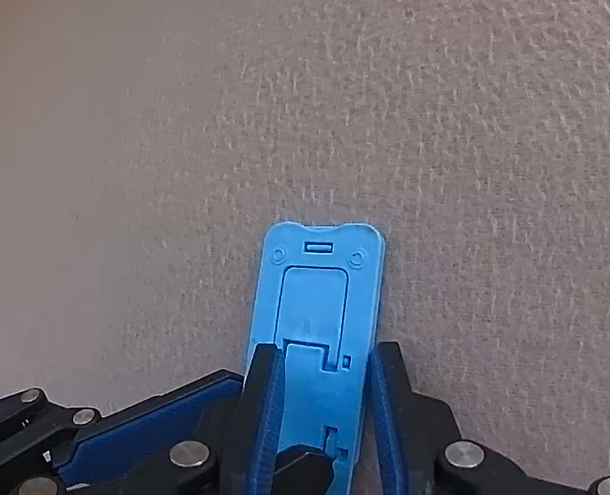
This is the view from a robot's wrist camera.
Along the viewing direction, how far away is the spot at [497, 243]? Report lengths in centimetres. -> 11.8
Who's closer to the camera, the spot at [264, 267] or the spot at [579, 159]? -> spot at [579, 159]
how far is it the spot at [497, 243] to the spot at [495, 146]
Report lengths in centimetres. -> 2.5
